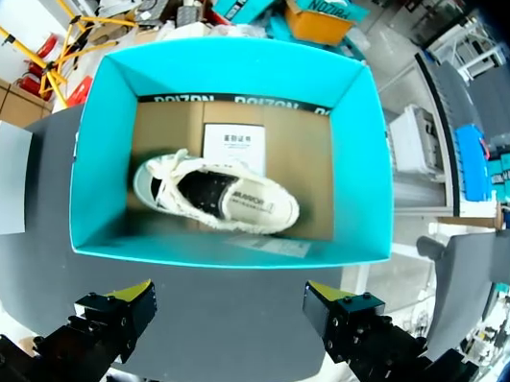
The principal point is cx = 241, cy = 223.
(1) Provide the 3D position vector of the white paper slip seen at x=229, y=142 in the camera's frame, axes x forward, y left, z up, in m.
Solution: (0.344, 0.005, 0.127)
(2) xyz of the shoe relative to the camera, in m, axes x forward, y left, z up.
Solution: (0.256, 0.008, 0.022)
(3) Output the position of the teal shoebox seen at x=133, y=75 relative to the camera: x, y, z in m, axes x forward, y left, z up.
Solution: (0.250, 0.164, 0.232)
